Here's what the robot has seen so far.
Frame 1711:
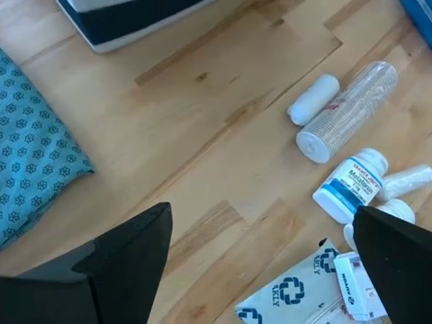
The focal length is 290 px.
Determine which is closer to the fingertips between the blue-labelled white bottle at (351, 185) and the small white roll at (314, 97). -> The blue-labelled white bottle
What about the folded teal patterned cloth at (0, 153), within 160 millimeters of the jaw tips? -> No
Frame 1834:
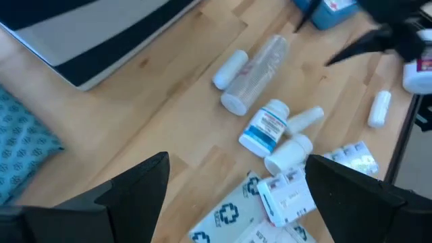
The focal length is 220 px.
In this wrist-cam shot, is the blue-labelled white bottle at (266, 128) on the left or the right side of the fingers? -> Right
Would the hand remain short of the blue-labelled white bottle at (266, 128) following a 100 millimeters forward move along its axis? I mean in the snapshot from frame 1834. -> Yes
